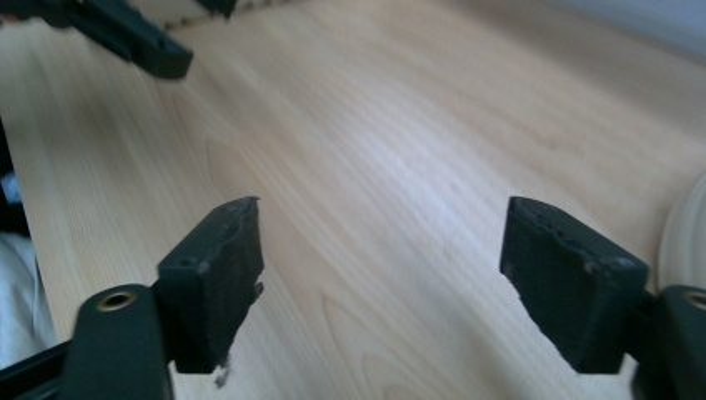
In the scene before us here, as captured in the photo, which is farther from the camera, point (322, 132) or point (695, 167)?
point (322, 132)

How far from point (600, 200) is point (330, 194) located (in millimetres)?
123

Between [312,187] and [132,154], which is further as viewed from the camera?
[132,154]

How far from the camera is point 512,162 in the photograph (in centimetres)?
17.2

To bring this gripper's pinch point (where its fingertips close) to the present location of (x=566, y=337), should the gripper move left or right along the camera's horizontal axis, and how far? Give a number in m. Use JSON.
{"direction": "right", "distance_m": 0.035}

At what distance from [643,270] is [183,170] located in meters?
0.22

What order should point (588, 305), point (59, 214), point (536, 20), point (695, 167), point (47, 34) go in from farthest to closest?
point (47, 34)
point (59, 214)
point (536, 20)
point (695, 167)
point (588, 305)

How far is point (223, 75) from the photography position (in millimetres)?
249

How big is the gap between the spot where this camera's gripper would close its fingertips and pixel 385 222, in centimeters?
6.2

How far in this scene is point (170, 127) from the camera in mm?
240

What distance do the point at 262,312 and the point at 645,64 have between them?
0.22 meters

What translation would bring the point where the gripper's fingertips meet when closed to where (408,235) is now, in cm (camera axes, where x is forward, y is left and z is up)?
(5.6, -1.7, -1.0)

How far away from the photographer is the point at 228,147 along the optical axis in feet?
0.72

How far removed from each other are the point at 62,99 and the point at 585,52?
14.37 inches

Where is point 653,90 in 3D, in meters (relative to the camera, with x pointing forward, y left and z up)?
(0.170, -0.142, 0.051)

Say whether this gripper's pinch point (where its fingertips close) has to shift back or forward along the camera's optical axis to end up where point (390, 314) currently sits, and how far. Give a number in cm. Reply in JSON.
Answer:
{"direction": "forward", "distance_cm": 4.3}

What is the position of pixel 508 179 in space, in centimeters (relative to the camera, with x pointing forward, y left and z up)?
(16.9, -7.3, 1.0)

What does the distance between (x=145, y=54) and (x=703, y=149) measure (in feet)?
0.78

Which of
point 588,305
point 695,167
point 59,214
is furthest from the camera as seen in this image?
point 59,214

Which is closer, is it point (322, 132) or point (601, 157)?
point (601, 157)

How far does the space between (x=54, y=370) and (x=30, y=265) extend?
22.5 centimetres

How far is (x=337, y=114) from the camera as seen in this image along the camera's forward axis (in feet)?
0.69

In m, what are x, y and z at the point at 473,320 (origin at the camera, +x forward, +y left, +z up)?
(0.147, -0.049, -0.049)

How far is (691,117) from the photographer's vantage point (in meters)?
0.16

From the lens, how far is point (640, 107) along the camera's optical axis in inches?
6.61

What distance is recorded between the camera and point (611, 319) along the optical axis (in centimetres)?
6.4

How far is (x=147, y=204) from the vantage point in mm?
217
